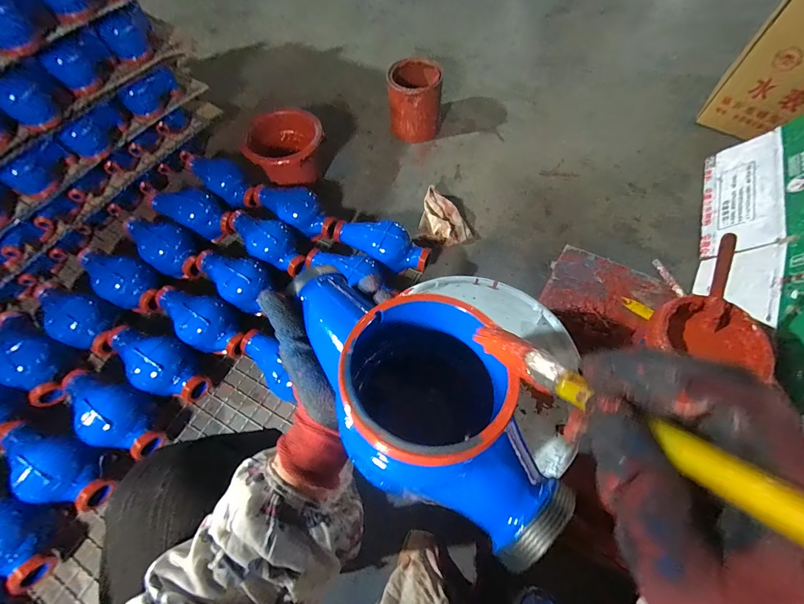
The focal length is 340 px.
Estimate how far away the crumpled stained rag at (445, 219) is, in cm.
91.2
